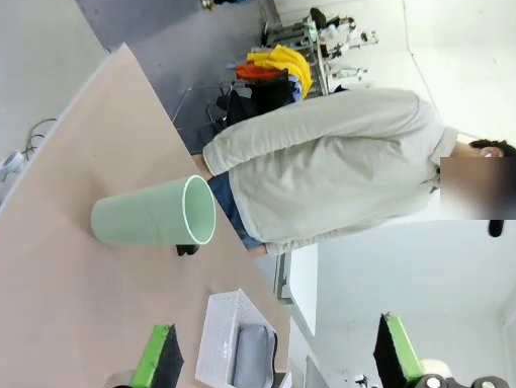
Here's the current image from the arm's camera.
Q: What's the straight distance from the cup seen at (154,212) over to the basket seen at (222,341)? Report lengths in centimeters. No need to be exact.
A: The 3D distance between the cup and the basket comes to 39 cm.
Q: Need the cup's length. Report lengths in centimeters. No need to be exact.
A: The longest visible dimension of the cup is 17 cm.
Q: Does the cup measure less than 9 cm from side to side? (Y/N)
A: Y
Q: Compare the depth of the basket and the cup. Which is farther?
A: Checking the basket against the cup, the farther from the camera turns out to be the basket.
